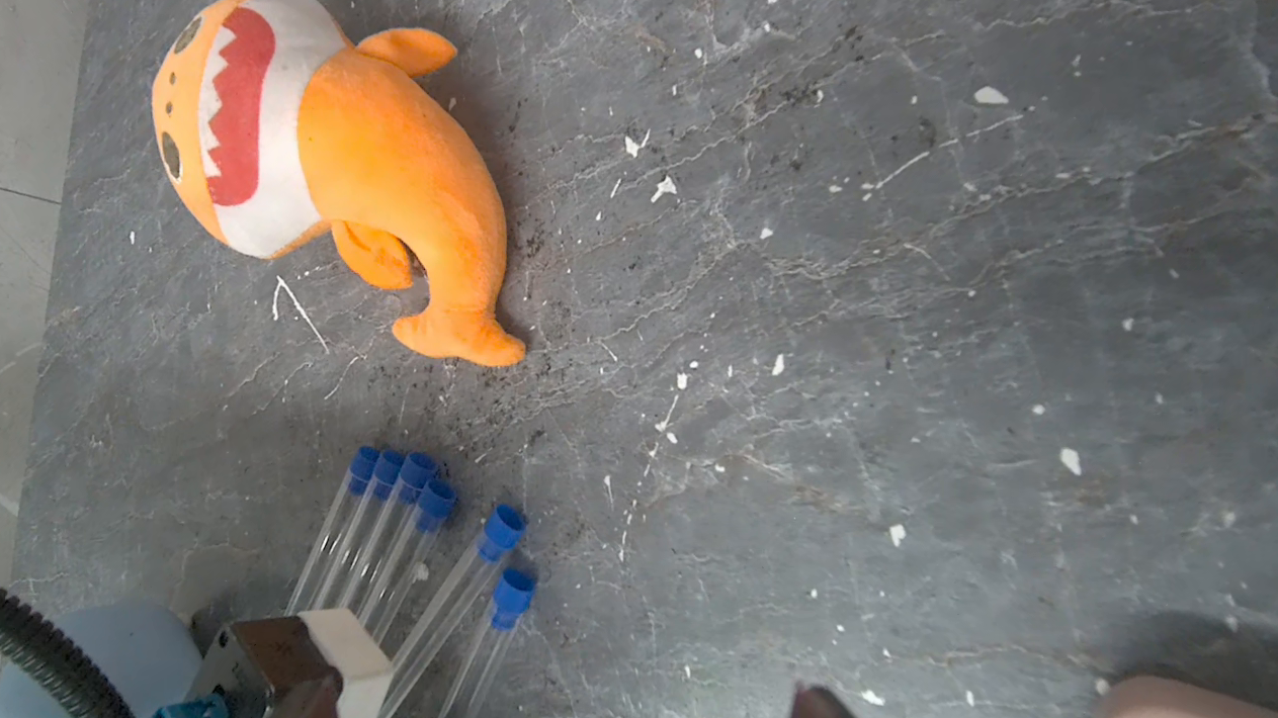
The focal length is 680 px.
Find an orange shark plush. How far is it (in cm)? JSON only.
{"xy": [311, 143], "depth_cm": 29.2}
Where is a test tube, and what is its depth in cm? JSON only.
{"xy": [351, 497], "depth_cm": 34.4}
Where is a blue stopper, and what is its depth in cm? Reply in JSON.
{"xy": [519, 586], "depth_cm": 28.0}
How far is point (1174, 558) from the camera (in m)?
0.17
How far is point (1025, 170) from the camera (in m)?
0.20
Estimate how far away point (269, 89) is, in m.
0.29
